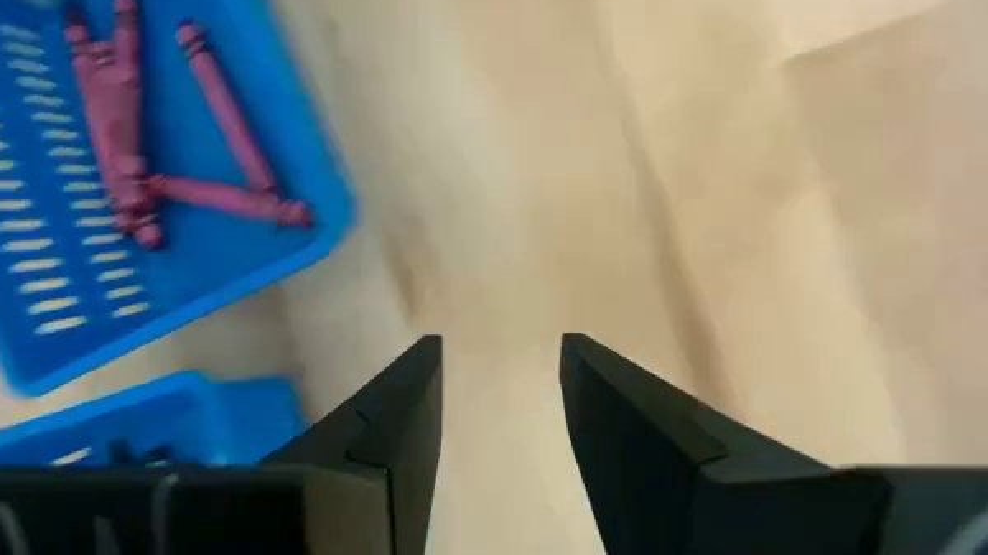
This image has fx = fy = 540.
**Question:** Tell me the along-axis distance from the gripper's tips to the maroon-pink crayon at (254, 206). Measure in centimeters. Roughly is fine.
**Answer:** 7 cm

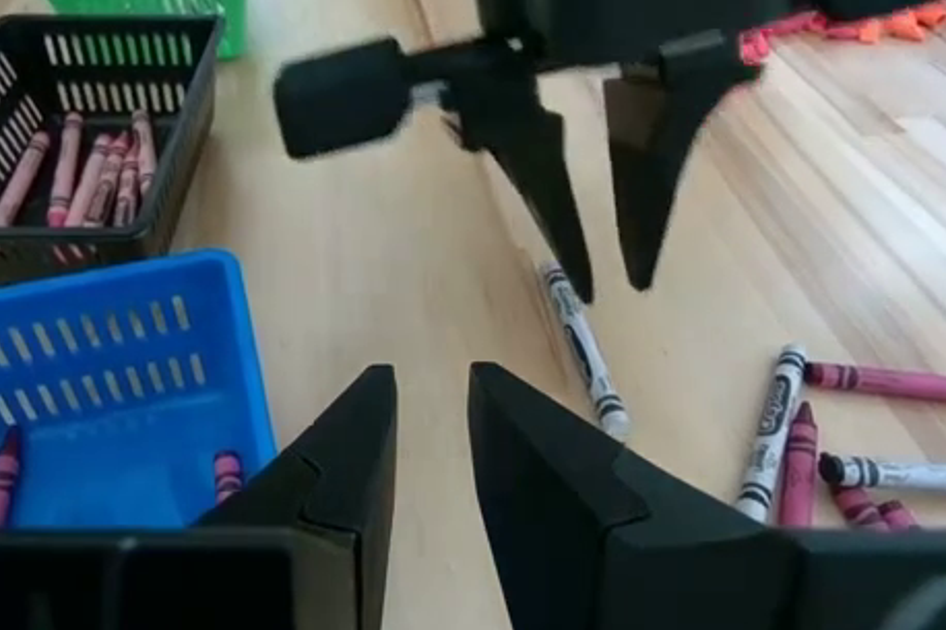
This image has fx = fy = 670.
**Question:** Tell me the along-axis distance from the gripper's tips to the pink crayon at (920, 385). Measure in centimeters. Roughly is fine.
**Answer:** 11 cm

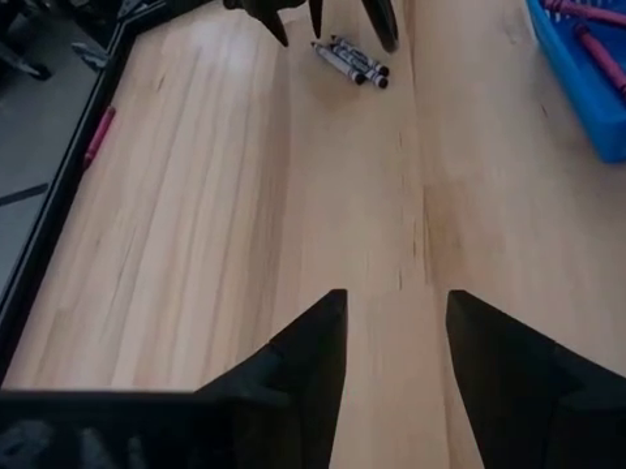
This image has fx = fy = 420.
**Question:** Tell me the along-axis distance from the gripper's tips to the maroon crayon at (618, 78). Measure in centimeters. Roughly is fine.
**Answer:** 18 cm

